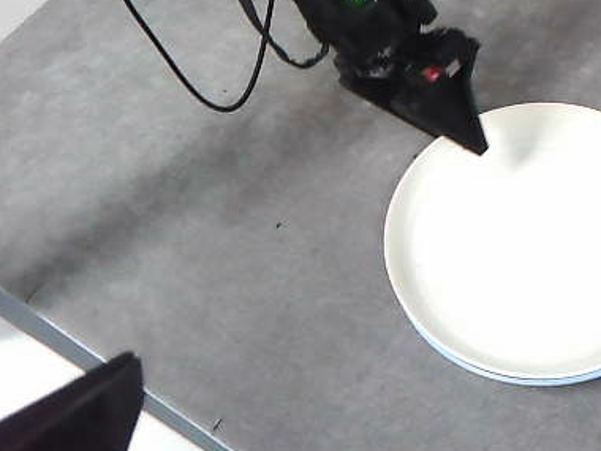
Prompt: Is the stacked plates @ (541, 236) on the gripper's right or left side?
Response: With respect to the fingers, the stacked plates @ (541, 236) is located on the right.

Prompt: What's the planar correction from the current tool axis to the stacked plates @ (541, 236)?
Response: In the tool frame, pointing the fingers straight at the stacked plates @ (541, 236) calls for a shift of 3.7 inches to the right and 5.1 inches down.

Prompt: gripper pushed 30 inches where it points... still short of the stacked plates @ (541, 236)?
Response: no

